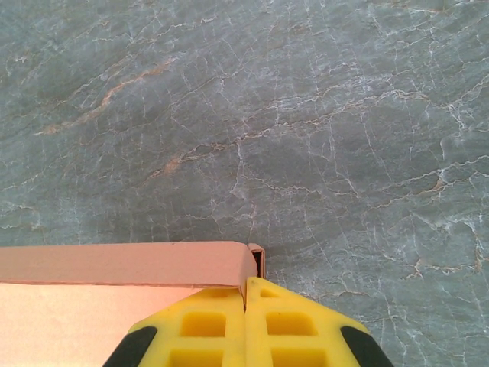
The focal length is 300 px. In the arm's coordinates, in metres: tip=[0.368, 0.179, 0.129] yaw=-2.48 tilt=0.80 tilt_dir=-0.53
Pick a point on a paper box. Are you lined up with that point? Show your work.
Paper box: pixel (72, 300)
Going straight down, the gripper lands at: (310, 278)
Offset right in the picture ≈ -0.057 m
Offset up in the picture ≈ -0.003 m
Picture right, in the arm's axes = (cos(yaw), sin(yaw)) = (cos(-2.48), sin(-2.48)) = (-0.789, -0.614)
Picture up, in the arm's axes = (-sin(yaw), cos(yaw)) = (0.614, -0.789)
Move = offset right * picture right + offset up * picture up = -0.057 * (-0.789, -0.614) + (-0.003) * (0.614, -0.789) = (0.043, 0.037) m
New position = tip + move = (0.368, 0.179) + (0.043, 0.037) = (0.411, 0.216) m
Distance to move = sqrt(0.043^2 + 0.037^2) = 0.057 m
Lined up (within 0.02 m)? 0.057 >= 0.02, so no
